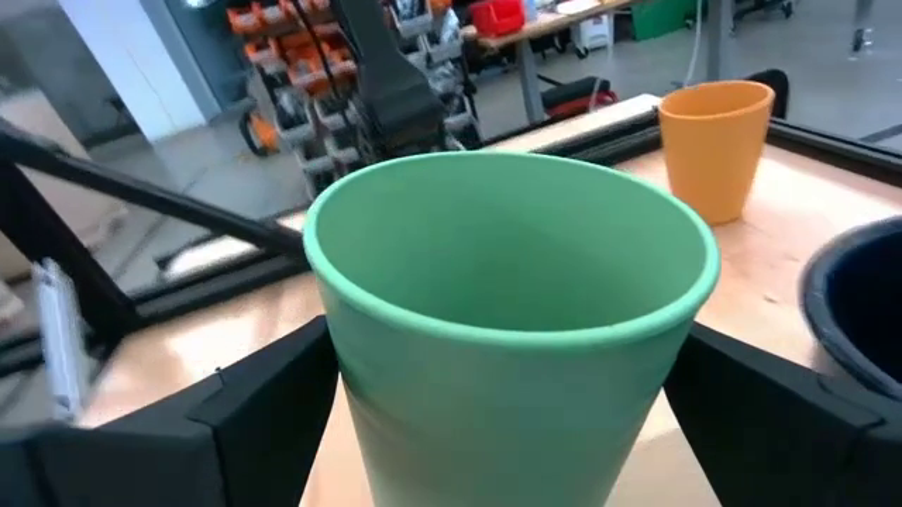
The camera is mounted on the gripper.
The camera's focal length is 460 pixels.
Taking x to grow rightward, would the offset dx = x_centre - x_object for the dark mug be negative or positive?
Negative.

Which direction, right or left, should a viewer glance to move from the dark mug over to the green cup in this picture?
Left.

